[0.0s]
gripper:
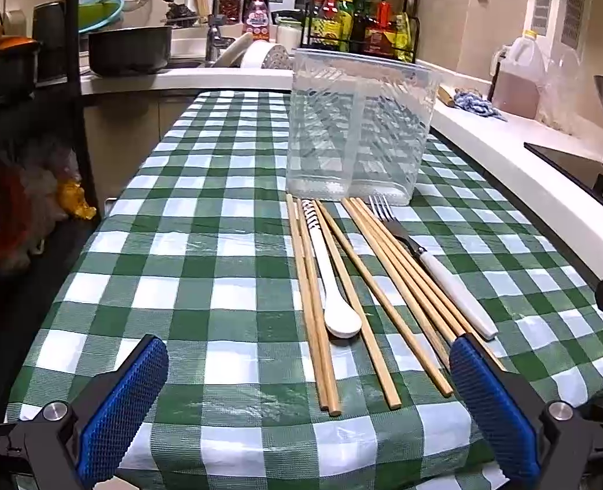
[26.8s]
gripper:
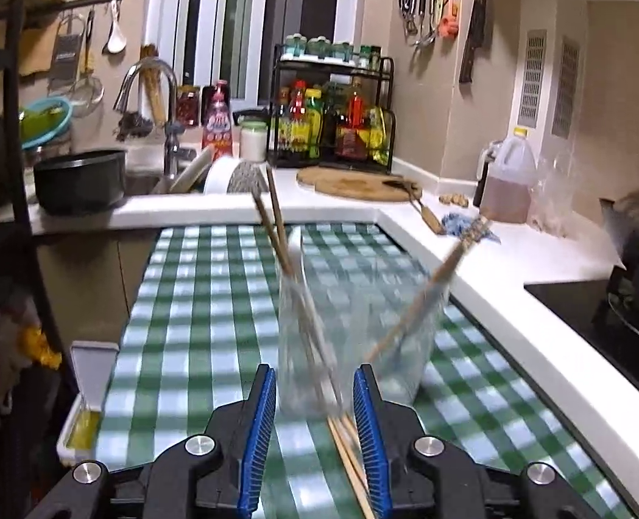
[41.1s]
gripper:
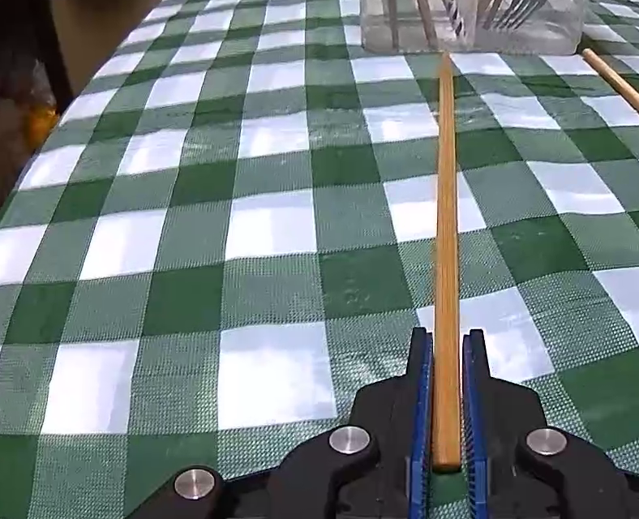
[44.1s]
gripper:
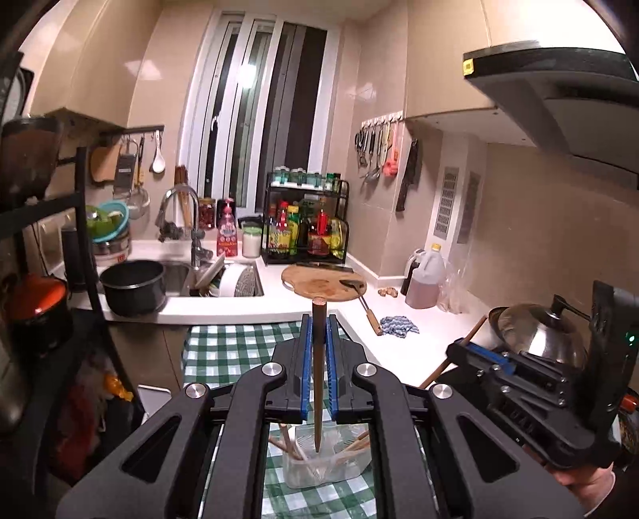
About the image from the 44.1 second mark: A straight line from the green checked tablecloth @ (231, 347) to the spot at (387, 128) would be 969 mm long.
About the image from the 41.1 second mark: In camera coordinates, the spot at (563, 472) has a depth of 67 mm.
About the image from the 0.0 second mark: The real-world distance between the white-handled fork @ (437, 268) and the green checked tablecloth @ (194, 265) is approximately 196 mm.
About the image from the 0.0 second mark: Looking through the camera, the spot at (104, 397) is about 75 mm away.
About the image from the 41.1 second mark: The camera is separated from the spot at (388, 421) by 91 mm.
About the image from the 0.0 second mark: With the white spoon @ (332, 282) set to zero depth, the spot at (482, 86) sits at 639 mm.
